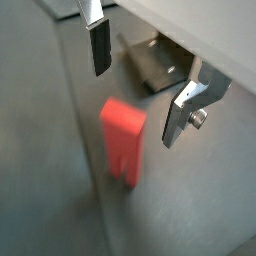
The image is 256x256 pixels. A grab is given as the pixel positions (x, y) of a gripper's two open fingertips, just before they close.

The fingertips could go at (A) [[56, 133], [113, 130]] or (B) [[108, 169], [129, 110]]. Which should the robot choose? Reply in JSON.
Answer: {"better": "B", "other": "finger_hits_object"}

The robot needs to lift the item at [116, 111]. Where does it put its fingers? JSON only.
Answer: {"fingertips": [[84, 135], [163, 144]]}

